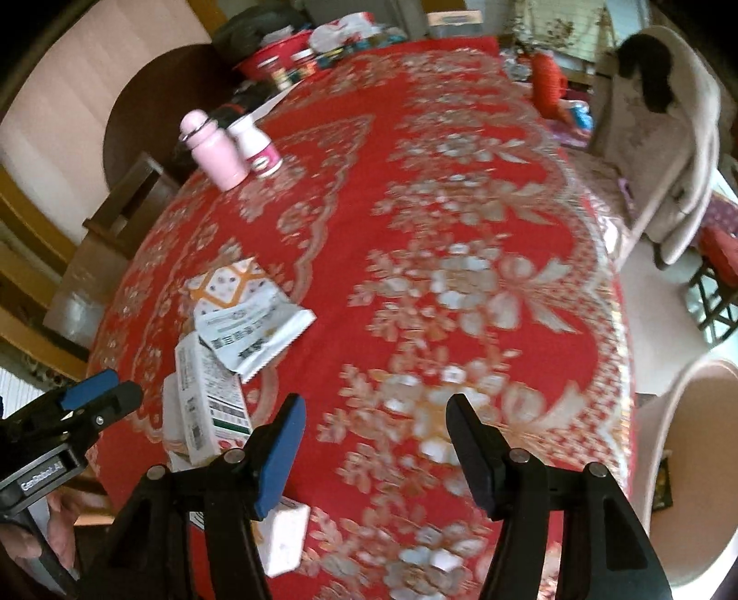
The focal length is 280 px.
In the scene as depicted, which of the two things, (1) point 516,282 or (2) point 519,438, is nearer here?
(2) point 519,438

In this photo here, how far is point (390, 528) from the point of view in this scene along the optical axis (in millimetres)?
141

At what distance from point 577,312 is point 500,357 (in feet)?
0.23

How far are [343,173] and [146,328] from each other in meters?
0.35

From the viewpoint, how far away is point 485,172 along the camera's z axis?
24.9 cm

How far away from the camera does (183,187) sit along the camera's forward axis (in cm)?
57.0

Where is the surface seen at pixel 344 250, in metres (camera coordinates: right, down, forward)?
(-0.023, -0.071, 0.251)

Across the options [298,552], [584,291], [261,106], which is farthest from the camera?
[261,106]

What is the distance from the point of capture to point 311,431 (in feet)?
0.60

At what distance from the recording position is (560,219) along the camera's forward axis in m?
0.20

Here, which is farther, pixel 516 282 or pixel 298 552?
pixel 516 282

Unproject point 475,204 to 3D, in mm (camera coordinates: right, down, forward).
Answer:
(96, -114, 232)

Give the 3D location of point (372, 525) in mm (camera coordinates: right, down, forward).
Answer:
(1, 120, 144)

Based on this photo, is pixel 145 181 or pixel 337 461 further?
pixel 145 181

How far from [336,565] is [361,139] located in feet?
1.58

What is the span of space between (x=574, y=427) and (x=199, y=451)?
23.3 cm

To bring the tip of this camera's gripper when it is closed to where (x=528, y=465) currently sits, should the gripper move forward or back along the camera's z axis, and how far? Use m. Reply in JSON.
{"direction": "back", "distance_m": 0.063}

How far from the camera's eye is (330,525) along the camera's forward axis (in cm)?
15.1

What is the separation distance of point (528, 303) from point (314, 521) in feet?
0.68

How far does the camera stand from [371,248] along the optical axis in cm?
24.2

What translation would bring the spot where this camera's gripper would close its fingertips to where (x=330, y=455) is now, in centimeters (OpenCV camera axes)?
(-2.7, 4.7, 4.4)

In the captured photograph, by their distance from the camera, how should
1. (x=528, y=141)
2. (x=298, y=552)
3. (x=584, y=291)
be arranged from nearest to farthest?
(x=298, y=552) < (x=584, y=291) < (x=528, y=141)

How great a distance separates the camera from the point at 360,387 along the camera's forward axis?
0.19 m

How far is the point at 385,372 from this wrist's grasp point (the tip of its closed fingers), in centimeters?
6.0

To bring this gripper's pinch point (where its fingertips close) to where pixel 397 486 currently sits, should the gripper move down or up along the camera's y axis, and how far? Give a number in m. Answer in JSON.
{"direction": "down", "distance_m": 0.058}

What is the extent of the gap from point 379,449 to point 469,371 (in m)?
0.07

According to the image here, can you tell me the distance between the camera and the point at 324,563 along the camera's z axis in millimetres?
138
